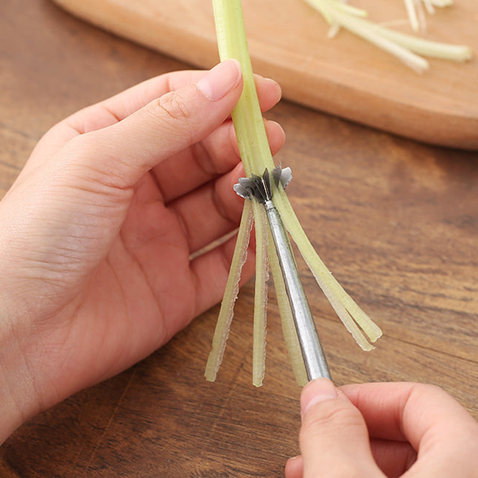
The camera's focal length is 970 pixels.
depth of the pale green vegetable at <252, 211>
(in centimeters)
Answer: 37.2 cm
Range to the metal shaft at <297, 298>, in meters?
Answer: 0.340 m
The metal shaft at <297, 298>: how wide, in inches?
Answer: 0.2 in
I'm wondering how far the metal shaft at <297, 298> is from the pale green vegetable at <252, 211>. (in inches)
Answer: 1.9 in
